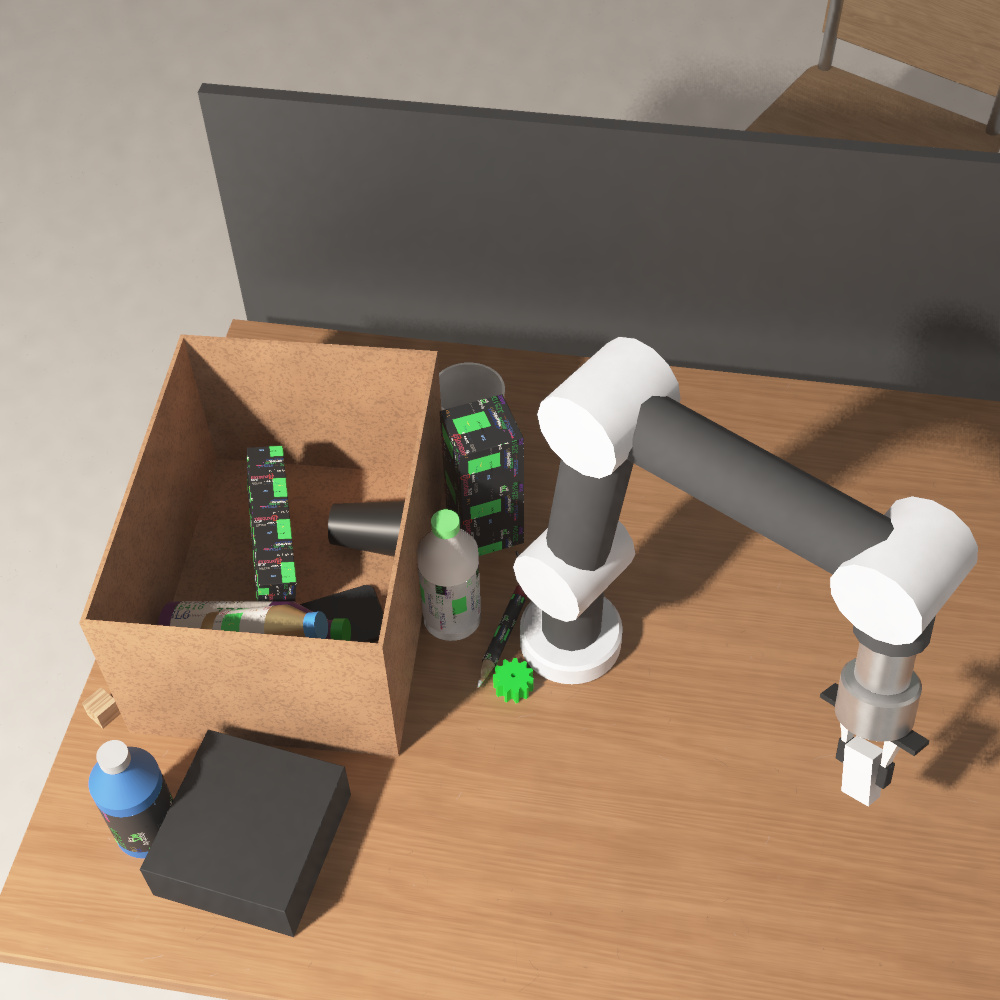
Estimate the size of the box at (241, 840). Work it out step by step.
True span ≈ 17.2 cm
Edges: (213, 912), (278, 749)
Span in pixels = sqrt((278 - 213)^2 + (912 - 749)^2) = 175 px
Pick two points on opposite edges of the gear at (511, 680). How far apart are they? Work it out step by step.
True span ≈ 4.3 cm
Edges: (493, 680), (532, 680)
Span in pixels = 532 - 493 = 39 px
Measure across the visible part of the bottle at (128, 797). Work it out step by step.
True span ≈ 6.5 cm
Edges: (101, 812), (163, 779)
Span in pixels = sqrt((163 - 101)^2 + (812 - 779)^2) = 70 px
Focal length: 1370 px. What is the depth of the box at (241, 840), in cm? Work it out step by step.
Depth = focal length * true span / span in pixels = 1370 * 17.2 / 175 = 134.7 cm
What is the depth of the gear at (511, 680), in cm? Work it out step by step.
Depth = focal length * true span / span in pixels = 1370 * 4.3 / 39 = 151.1 cm
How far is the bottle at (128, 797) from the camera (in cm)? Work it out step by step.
Depth = focal length * true span / span in pixels = 1370 * 6.5 / 70 = 127.2 cm
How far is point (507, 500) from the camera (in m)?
1.591
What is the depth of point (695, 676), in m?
1.548
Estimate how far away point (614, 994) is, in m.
1.328
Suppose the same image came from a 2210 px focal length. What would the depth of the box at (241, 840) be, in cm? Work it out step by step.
Depth = focal length * true span / span in pixels = 2210 * 17.2 / 175 = 217.2 cm
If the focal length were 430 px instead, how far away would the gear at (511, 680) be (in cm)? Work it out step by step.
Depth = focal length * true span / span in pixels = 430 * 4.3 / 39 = 47.4 cm
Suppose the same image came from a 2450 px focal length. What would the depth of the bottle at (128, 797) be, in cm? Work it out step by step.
Depth = focal length * true span / span in pixels = 2450 * 6.5 / 70 = 227.5 cm
